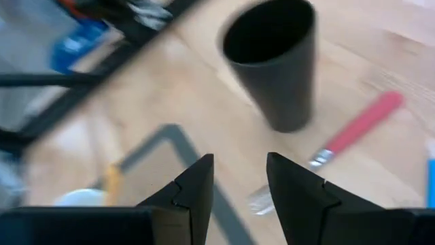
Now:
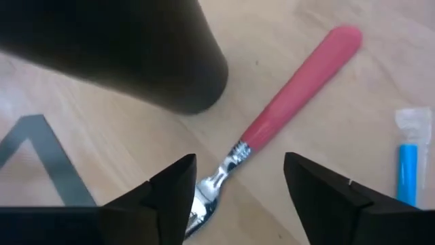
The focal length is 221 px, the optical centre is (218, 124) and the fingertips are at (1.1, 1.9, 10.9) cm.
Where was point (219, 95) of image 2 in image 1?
[304, 123]
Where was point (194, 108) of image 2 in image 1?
[290, 127]
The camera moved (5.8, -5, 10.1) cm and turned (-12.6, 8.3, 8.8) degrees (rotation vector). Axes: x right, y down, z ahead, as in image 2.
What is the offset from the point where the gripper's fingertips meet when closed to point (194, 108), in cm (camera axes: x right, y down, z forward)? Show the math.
In image 1: (290, 127)
Lens distortion: small
Without the rotation = (290, 127) rotated by (12.6, -8.3, -8.8) degrees = (253, 70)
Disparity in x = 253 - 194 = 59 px
Pixels from centre = 253 - 218 = 35 px
Depth = (focal length * move right - pixels from centre * move ahead) / disparity = (221 * 5.8 - 35 * 10.1) / 59 = (1281.8 - 353.5) / 59 = 928.3 / 59 = 15.7 cm
Right of the camera = (x - centre x) * depth / focal length = (194 - 218) * 15.7 / 221 = -1.7 cm
Down from the camera = (y - centre y) * depth / focal length = (108 - 124) * 15.7 / 221 = -1.1 cm
Offset = (right, down, depth) - fingertips = (-1.7, -1.1, 15.7) - (1.1, 1.9, 10.9) = (-2.8, -3.0, 4.8) cm
Would closing now pinch that exact spot? no
